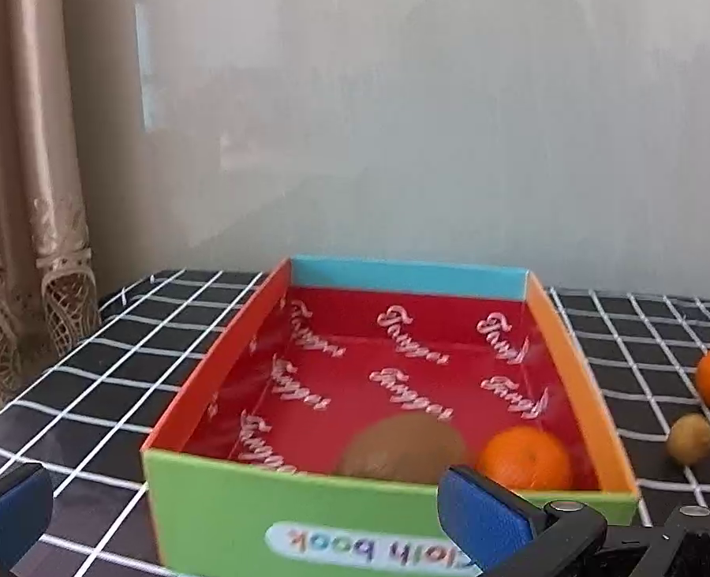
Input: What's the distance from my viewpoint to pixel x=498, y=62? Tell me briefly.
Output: Maybe 52.1 cm.
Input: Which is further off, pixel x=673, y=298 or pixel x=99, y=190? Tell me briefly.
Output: Farther: pixel x=99, y=190
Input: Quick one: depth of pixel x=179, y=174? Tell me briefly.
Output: Estimated at 59.3 cm.
